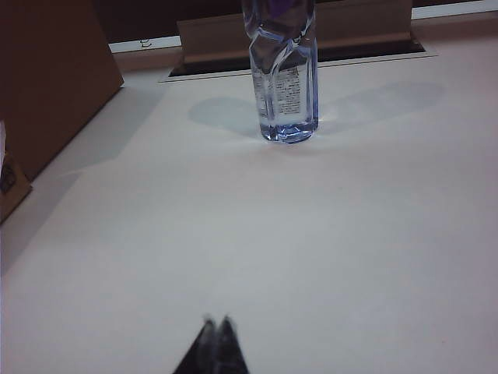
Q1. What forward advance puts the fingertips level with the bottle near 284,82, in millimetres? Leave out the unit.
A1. 261

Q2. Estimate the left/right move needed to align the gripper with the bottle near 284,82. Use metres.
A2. right 0.031

